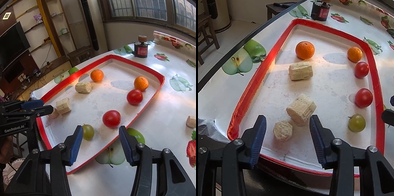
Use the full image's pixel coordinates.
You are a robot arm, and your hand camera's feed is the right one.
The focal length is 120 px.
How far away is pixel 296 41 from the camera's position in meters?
0.255

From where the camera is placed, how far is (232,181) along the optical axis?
0.151 feet

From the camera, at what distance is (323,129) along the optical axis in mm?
97

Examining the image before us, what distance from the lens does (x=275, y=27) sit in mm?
249

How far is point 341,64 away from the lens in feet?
0.787

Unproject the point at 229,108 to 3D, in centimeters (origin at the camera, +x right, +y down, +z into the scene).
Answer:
(-9.5, 1.7, 15.9)

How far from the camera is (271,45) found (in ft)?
0.768

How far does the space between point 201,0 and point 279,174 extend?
213.8 centimetres

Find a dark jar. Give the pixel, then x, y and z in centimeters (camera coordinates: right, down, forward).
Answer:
(319,10), at (7.9, -26.7, 31.0)

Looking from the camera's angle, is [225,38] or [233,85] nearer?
[233,85]

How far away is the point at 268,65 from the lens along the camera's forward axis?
18.9 centimetres

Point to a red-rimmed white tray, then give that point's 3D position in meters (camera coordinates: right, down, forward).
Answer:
(377, 83), at (0.159, -0.025, 0.204)

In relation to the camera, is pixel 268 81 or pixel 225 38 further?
pixel 225 38

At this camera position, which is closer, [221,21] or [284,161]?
[284,161]

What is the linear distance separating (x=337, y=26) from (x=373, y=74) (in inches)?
8.73

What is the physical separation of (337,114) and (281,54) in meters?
0.148

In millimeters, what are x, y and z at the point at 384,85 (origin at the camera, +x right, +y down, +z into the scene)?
(210, -24, 239)

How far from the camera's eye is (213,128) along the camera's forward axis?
0.130m

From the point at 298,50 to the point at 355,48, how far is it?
0.128m

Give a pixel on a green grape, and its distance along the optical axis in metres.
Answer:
(356, 123), 0.158 metres
